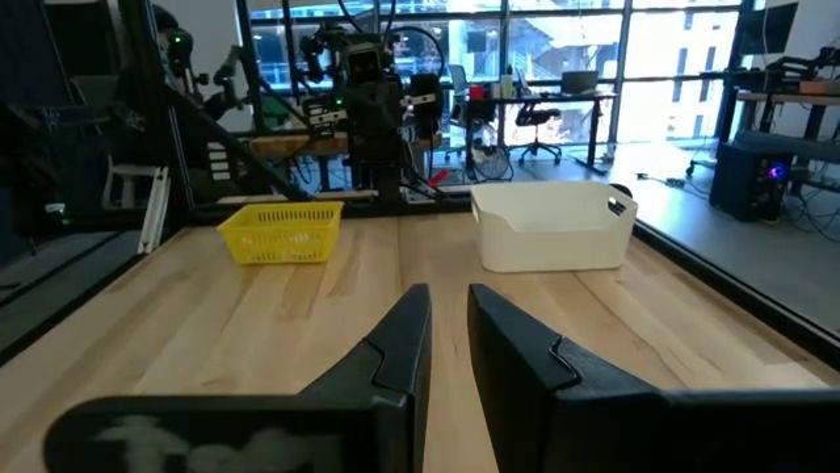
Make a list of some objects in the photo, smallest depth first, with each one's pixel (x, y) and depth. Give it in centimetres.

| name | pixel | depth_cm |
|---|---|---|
| yellow plastic basket | [307, 231] | 55.3 |
| white plastic bin | [544, 225] | 63.5 |
| black computer tower | [748, 185] | 289.9 |
| black monitor | [777, 21] | 336.6 |
| black desk | [473, 109] | 385.1 |
| laptop | [572, 82] | 411.3 |
| black office chair | [526, 116] | 419.6 |

